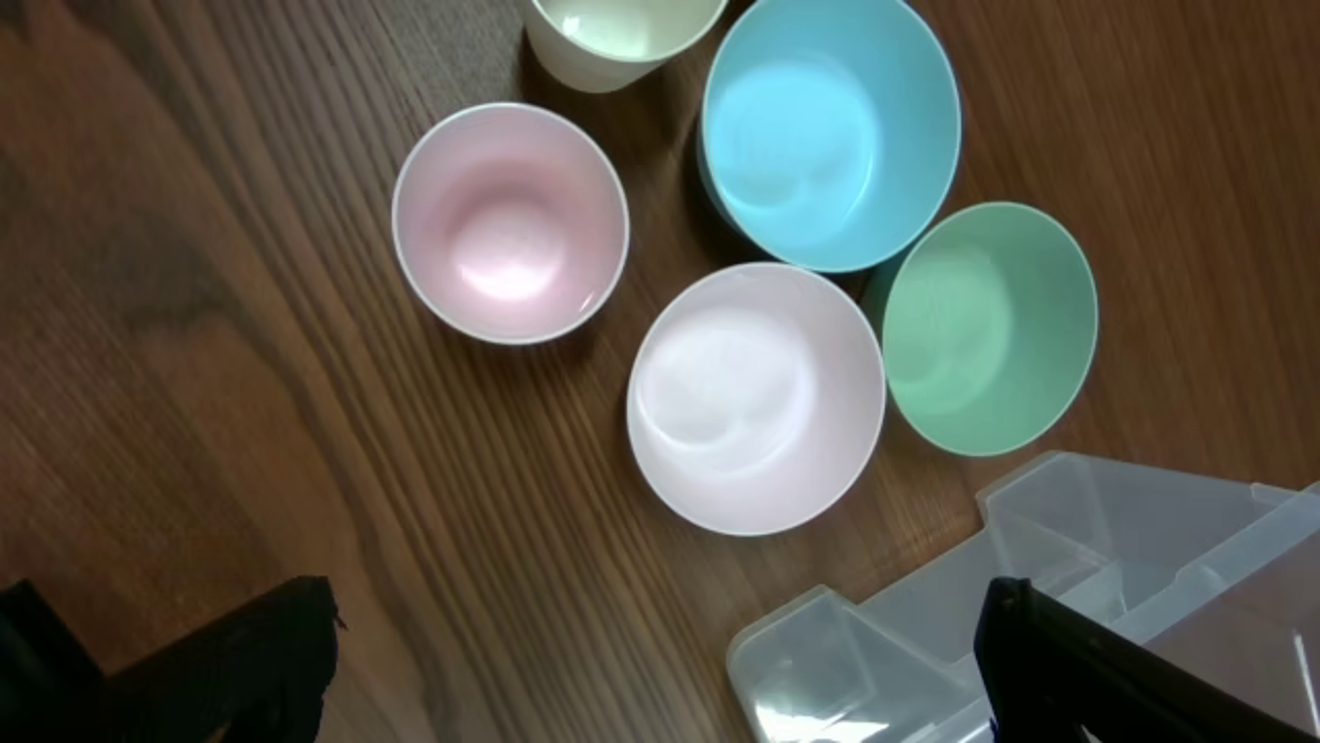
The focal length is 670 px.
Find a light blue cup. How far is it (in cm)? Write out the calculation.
Pixel: (832, 116)
Opposite edges: (702, 136), (960, 136)
Apparent size = 960 - 702 = 258 px
Real size ≈ 11.4 cm
Depth = focal length × real size / apparent size = 670 × 11.4 / 258 = 29.6 cm
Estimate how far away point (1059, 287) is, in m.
0.33
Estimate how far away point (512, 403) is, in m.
0.31
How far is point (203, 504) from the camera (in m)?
0.28
